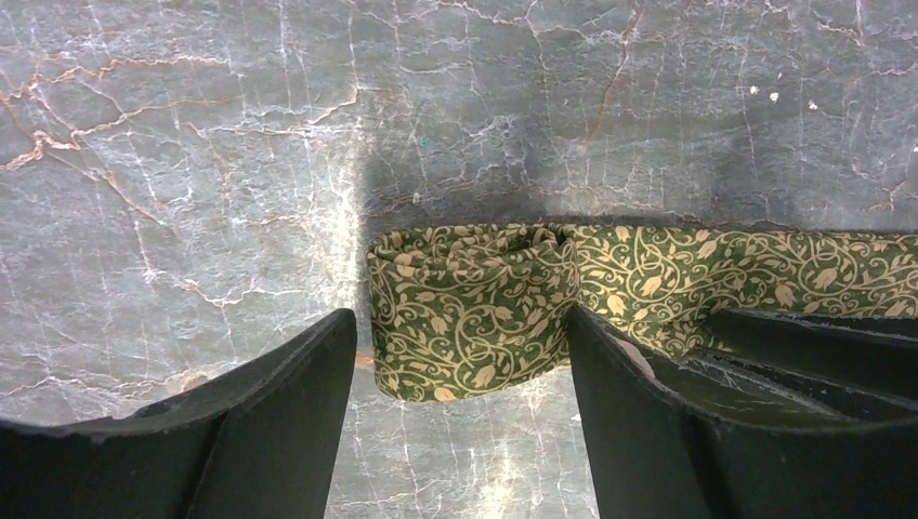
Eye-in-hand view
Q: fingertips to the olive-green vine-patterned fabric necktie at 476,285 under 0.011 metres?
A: no
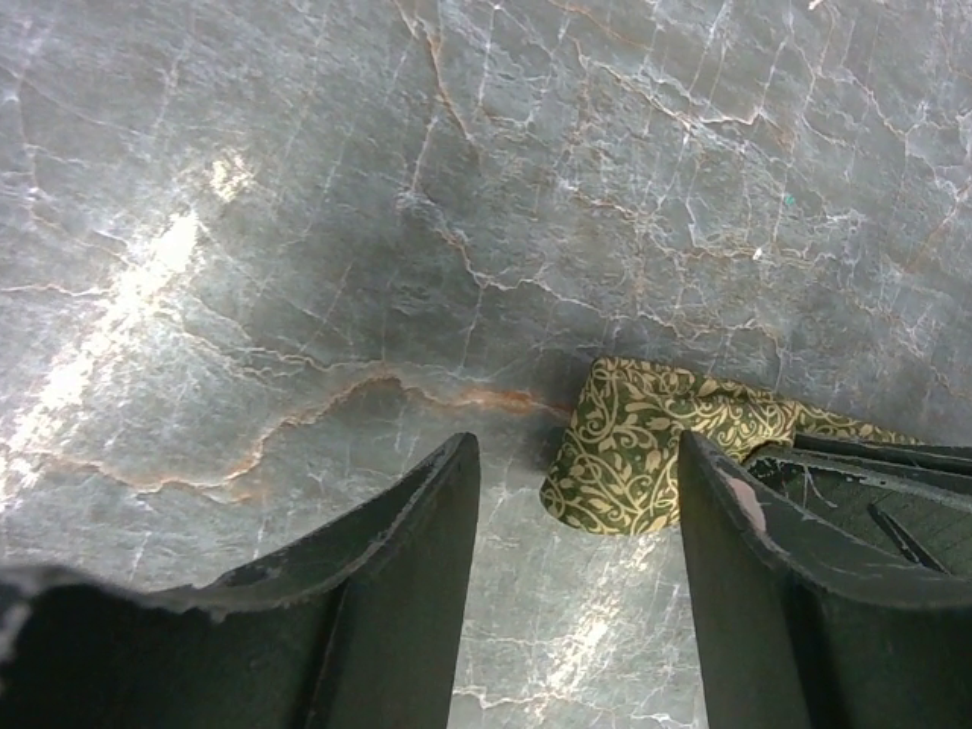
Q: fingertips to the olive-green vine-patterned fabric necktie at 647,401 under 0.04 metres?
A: yes
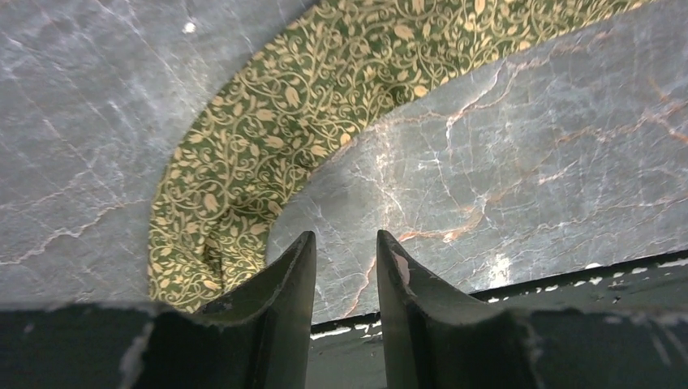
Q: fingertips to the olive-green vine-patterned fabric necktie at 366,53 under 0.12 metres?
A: yes
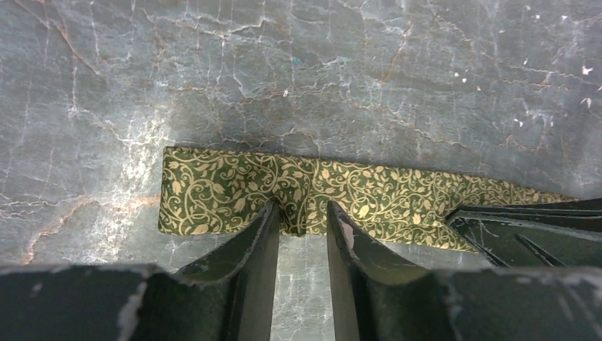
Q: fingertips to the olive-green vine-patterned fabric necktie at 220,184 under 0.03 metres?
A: no
